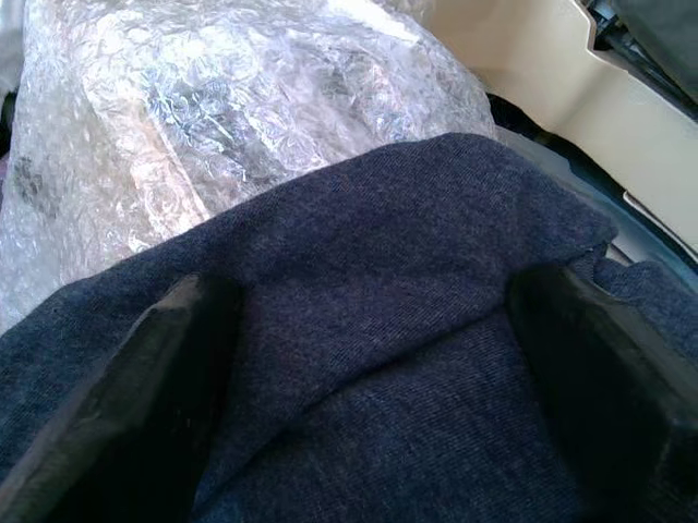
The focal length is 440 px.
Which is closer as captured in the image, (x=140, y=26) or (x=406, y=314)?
(x=406, y=314)

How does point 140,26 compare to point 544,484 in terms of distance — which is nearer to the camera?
point 544,484

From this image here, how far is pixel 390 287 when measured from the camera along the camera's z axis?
0.303 feet

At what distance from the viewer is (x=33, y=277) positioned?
0.15 metres

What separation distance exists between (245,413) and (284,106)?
7.5 cm

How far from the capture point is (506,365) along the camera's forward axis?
9.0 centimetres

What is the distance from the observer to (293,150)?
0.11m

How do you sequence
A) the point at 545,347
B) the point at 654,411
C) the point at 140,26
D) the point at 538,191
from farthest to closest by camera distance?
the point at 140,26 > the point at 538,191 > the point at 545,347 > the point at 654,411

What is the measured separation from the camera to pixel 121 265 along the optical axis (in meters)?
0.10

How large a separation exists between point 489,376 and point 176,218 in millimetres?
80

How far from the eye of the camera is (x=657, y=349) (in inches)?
2.51

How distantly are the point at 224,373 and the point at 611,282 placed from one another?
86mm

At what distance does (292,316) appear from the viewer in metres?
0.09

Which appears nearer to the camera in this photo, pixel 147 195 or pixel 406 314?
pixel 406 314

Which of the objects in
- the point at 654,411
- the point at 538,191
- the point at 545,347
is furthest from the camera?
the point at 538,191

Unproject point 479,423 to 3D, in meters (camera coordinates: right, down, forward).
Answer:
(0.025, 0.032, 0.084)

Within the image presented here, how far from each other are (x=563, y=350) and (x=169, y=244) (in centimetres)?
8.1

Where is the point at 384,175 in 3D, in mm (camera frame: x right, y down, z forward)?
(8, -18, 96)

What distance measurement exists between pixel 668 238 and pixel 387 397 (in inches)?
14.75

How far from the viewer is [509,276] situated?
96 millimetres

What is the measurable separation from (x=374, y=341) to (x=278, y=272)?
0.03 m

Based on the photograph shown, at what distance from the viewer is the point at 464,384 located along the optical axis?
88 millimetres

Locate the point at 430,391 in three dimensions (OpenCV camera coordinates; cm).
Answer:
(1.6, 2.6, 8.5)
